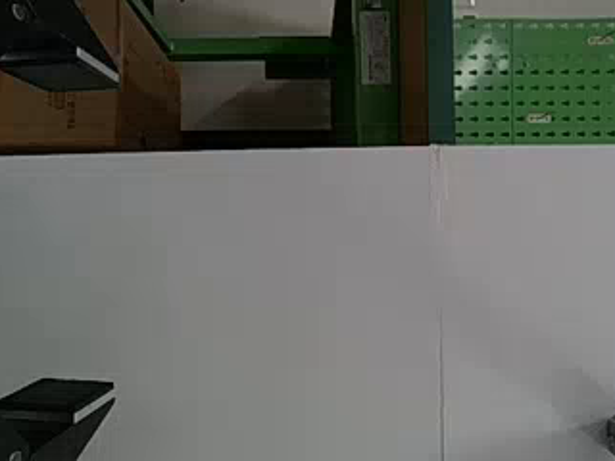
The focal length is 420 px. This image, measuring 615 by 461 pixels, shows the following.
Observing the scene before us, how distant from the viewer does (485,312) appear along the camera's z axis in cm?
43.2

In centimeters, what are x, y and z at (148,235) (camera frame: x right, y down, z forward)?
(-16.5, 0.5, 43.2)

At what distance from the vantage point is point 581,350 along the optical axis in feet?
1.42

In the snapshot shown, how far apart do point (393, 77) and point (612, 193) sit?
0.29 metres

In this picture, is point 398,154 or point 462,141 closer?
point 398,154

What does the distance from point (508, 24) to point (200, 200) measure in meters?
1.29

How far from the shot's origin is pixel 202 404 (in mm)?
434

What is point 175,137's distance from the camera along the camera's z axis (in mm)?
1121

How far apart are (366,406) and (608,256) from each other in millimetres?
301

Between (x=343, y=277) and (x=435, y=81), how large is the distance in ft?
0.77

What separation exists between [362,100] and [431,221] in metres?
0.21

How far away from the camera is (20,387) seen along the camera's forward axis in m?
0.43

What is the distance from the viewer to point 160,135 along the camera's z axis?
101.5cm

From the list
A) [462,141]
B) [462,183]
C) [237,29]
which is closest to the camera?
[462,183]

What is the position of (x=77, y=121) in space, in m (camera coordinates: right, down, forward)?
(-0.434, -0.205, 0.786)

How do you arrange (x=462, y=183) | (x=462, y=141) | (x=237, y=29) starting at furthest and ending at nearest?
(x=237, y=29) > (x=462, y=141) > (x=462, y=183)

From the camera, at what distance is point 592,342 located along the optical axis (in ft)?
1.42

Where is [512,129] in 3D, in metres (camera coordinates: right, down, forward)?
(0.641, -0.315, 1.285)

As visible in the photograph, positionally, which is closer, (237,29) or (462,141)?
(462,141)

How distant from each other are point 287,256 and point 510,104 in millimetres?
1154

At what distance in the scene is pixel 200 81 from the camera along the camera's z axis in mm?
1462

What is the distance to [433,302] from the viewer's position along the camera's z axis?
432 millimetres

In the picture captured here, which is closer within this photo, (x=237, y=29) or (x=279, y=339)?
(x=279, y=339)
